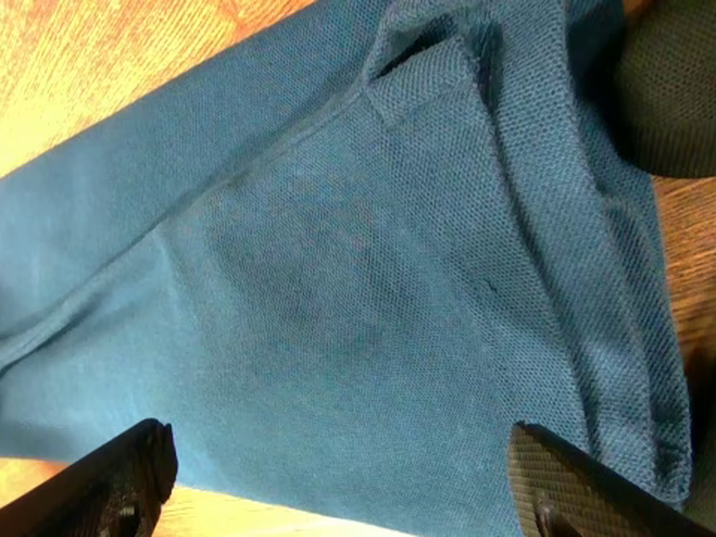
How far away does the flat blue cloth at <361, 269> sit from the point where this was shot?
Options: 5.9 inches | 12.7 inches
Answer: 5.9 inches
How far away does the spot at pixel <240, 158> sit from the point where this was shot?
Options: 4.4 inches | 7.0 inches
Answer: 7.0 inches
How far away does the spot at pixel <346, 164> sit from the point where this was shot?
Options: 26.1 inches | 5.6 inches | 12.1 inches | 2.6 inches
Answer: 5.6 inches
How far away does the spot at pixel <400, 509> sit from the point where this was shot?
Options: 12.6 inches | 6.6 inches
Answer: 6.6 inches
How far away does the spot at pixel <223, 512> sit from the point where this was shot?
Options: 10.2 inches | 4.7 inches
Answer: 10.2 inches
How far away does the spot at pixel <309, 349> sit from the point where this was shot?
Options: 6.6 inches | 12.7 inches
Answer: 6.6 inches
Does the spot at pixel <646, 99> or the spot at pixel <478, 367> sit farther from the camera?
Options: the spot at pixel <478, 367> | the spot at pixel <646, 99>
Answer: the spot at pixel <478, 367>
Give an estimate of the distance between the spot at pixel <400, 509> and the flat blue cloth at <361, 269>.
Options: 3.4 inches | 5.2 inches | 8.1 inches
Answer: 3.4 inches
